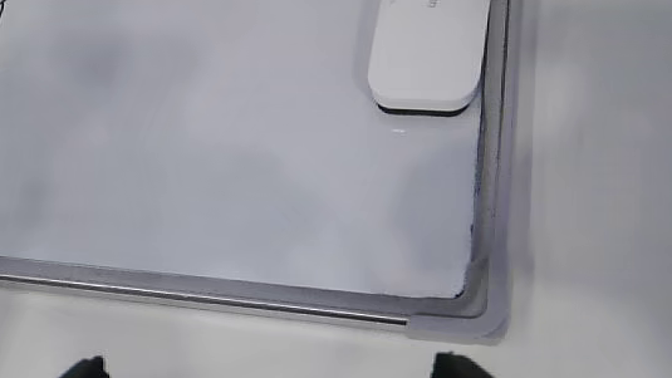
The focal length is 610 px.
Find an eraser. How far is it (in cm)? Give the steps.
Location: (431, 45)
Edges: (372, 41), (483, 54)
Size in pixels = √((483 - 372)² + (54 - 41)²) = 112 px
True size ≈ 6.4 cm
Depth = focal length · true size / size in pixels = 610 · 6.4 / 112 = 34.9 cm
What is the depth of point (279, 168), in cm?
38.2
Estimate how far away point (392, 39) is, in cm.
36.7
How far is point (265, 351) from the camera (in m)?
0.349
